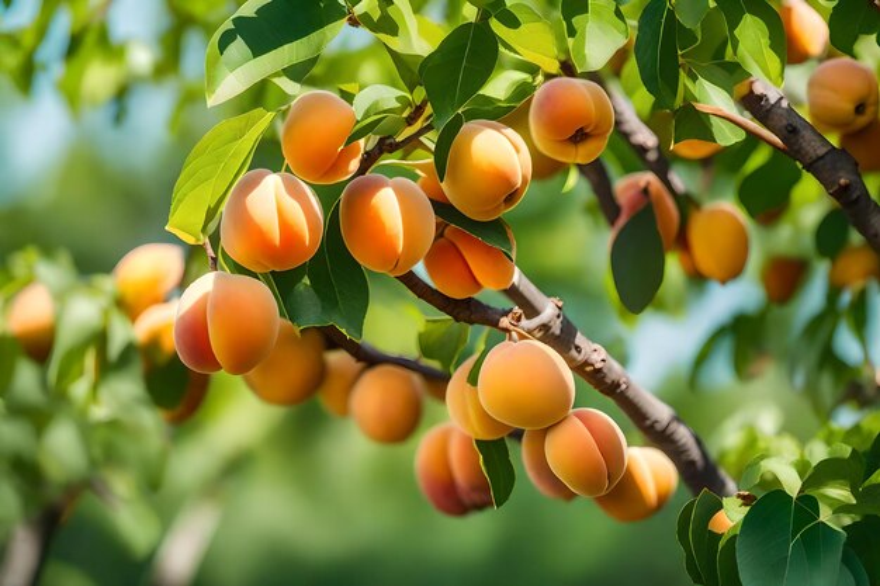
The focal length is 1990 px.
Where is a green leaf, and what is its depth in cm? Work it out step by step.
Location: (214, 174)
Edges: (176, 235), (256, 108)
Size in the image = sqrt((256 - 176)**2 + (235 - 108)**2) = 150 px
True size ~ 6.9 cm
Depth = focal length * true size / size in the image = 1990 * 6.9 / 150 = 91.5 cm
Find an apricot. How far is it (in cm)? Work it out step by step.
Location: (272, 222)
Edges: (269, 170), (274, 270)
Size in the image = sqrt((274 - 269)**2 + (270 - 170)**2) = 100 px
True size ~ 4.5 cm
Depth = focal length * true size / size in the image = 1990 * 4.5 / 100 = 89.5 cm
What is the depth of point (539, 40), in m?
0.947
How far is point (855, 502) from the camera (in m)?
0.946
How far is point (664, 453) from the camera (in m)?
1.114
